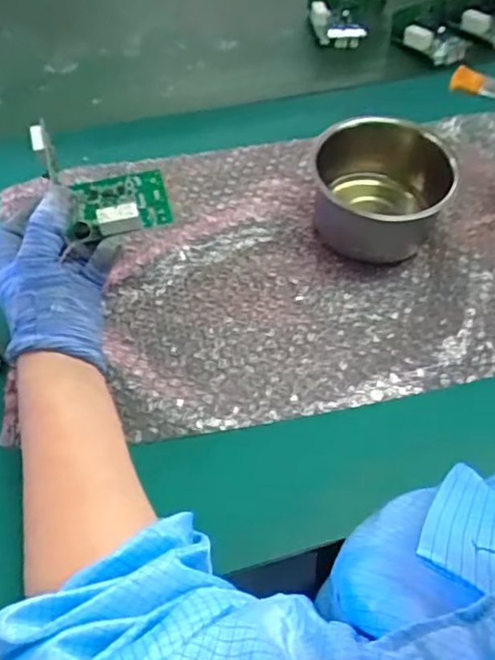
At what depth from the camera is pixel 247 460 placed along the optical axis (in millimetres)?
436

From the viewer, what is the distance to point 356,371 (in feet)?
1.58

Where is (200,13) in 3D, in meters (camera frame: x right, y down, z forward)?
(-0.069, -0.464, 0.905)

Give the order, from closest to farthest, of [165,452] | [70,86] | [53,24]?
[165,452]
[70,86]
[53,24]

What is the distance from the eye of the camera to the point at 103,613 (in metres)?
0.30

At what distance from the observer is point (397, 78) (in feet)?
2.36

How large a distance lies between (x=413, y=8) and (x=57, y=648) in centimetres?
81.4

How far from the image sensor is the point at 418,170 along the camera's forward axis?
574 millimetres

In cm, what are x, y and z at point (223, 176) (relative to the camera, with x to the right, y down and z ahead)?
(-2.3, -15.1, 60.2)

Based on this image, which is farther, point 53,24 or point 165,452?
point 53,24

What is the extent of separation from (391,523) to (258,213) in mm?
329

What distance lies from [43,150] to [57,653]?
348 millimetres

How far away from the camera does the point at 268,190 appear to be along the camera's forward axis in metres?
0.59

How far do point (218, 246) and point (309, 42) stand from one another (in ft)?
1.21

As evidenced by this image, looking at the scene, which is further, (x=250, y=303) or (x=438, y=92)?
(x=438, y=92)

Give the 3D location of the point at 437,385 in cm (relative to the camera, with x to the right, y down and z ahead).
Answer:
(14.8, 4.3, 47.5)

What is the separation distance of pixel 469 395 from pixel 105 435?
27.6 cm

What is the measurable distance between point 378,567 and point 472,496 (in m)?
0.06

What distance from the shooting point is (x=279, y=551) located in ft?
1.32

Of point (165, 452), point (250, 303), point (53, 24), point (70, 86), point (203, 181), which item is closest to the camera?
point (165, 452)

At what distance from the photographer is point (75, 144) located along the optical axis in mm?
608

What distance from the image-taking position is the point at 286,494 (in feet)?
1.40

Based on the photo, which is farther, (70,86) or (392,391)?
(70,86)
